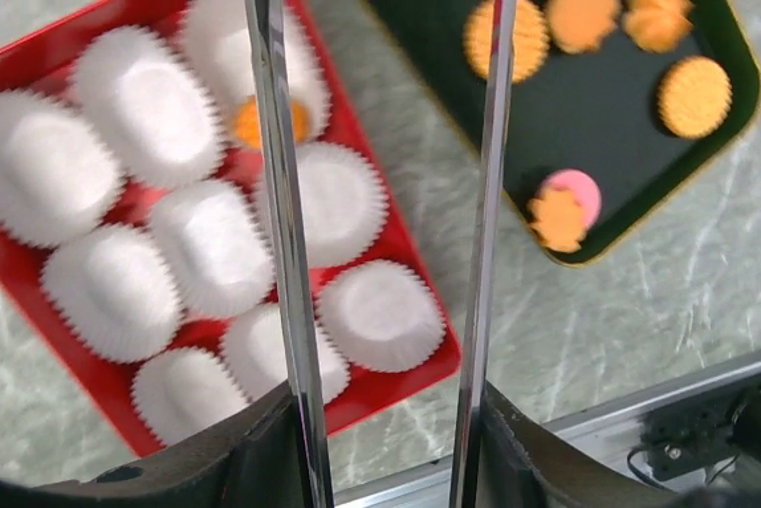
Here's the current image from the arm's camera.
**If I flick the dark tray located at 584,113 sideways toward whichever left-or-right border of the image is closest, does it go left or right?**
right

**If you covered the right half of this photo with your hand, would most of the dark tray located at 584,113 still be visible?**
no

